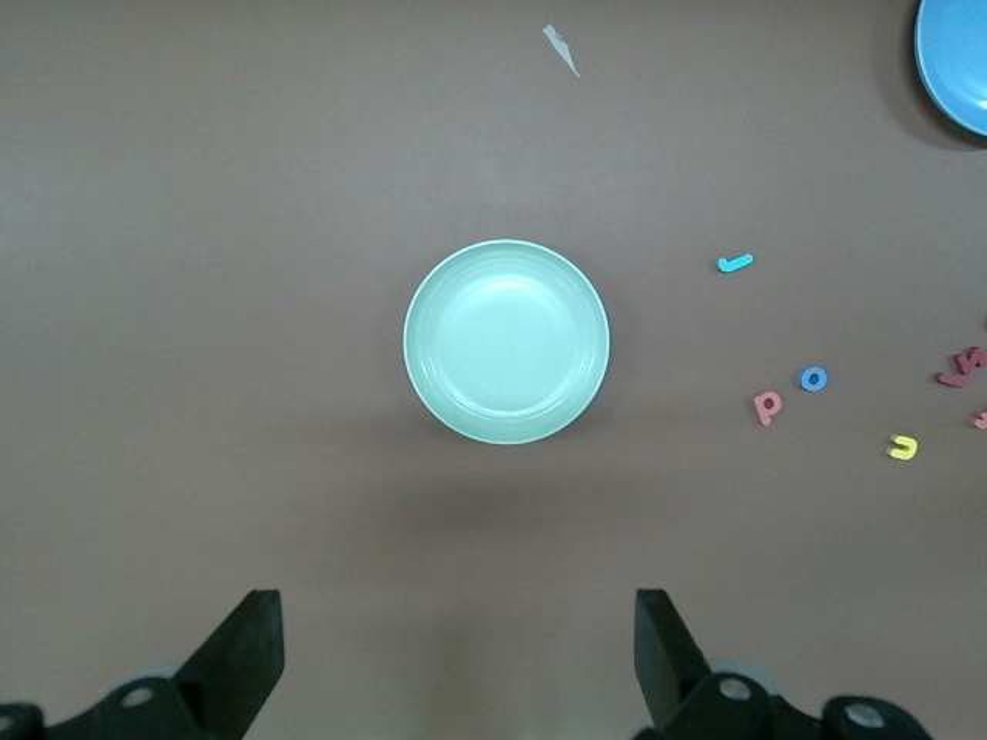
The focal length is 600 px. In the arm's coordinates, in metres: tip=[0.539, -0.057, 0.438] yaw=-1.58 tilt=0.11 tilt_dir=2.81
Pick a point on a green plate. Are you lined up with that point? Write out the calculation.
Green plate: at (506, 343)
Spot straight below the gripper: (503, 355)
Offset right in the image: about 0.003 m
Offset up in the image: about 0.013 m
Image right, in the arm's axes = (cos(yaw), sin(yaw)) = (cos(-1.58), sin(-1.58)) = (-0.009, -1.000)
Image up, in the arm's axes = (-sin(yaw), cos(yaw)) = (1.000, -0.009)
Move = offset right * image right + offset up * image up = 0.003 * (-0.009, -1.000) + 0.013 * (1.000, -0.009) = (0.013, -0.003) m
Target = tip + move = (0.539, -0.057) + (0.013, -0.003) = (0.552, -0.060) m
Distance to move = sqrt(0.013^2 + (-0.003)^2) = 0.013 m
Lined up (within 0.02 m)? 0.013 < 0.02, so yes
